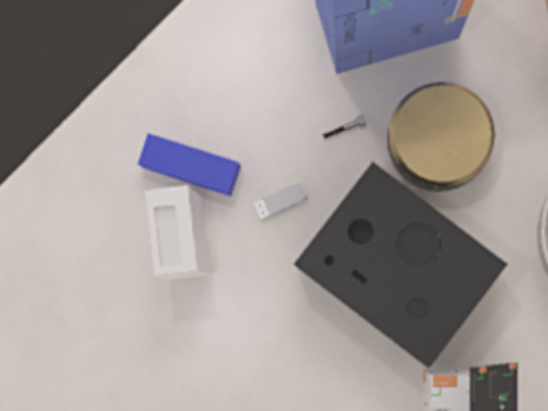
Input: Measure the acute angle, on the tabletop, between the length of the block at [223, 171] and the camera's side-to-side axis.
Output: 18 deg.
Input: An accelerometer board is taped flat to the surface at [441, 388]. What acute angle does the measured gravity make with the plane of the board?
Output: 90 deg.
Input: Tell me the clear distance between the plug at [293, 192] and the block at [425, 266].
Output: 2.9 cm.
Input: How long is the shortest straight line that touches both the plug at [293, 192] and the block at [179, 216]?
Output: 4.3 cm.
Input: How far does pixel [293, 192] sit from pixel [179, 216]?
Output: 10.3 cm.
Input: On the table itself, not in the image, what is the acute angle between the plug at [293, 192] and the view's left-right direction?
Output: 24 deg.
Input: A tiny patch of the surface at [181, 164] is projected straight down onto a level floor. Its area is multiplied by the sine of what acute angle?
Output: 90 deg.
